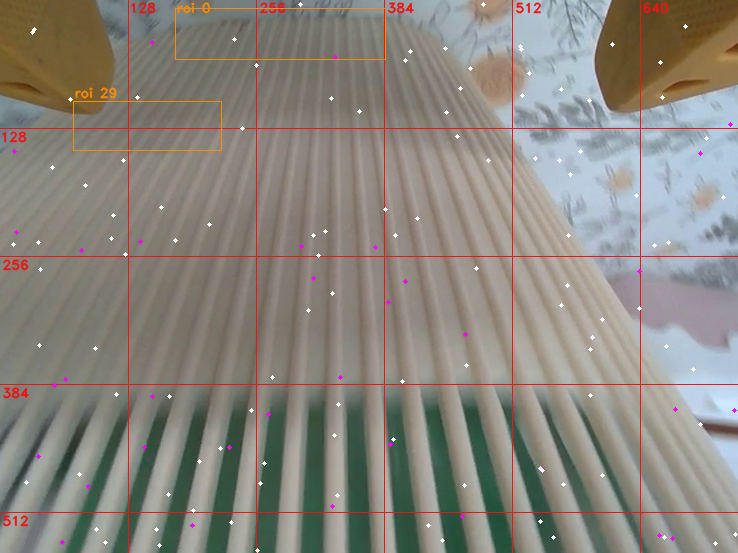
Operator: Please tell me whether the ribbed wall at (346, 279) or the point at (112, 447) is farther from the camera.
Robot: the ribbed wall at (346, 279)
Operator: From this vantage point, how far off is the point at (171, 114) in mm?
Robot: 150 mm
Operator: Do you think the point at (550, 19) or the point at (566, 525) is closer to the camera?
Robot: the point at (566, 525)
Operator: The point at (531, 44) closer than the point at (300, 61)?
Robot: no
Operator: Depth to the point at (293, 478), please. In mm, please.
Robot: 64 mm
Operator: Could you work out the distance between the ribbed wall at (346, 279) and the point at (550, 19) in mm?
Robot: 196 mm
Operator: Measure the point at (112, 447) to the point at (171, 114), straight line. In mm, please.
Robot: 111 mm
